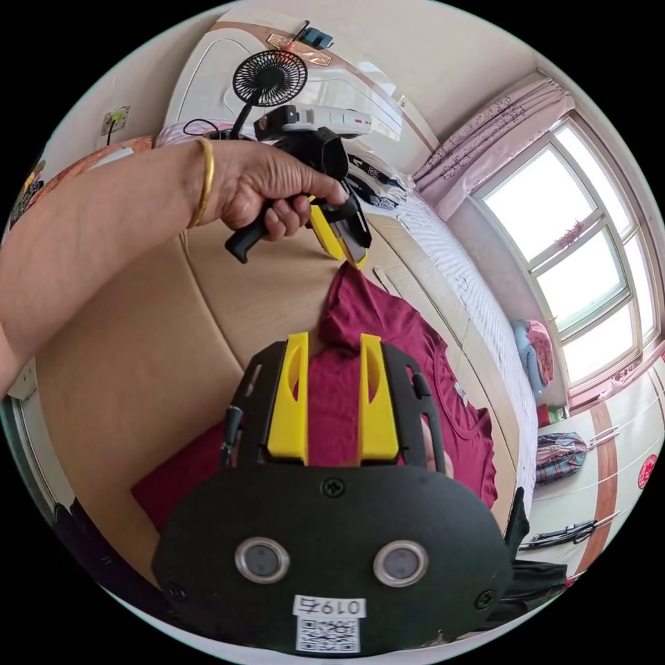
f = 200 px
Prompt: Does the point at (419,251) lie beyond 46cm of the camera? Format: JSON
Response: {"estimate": true}

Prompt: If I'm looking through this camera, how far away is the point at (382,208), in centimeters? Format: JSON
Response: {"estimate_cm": 77.7}

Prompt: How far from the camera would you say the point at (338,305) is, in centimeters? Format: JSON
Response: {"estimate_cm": 30.2}

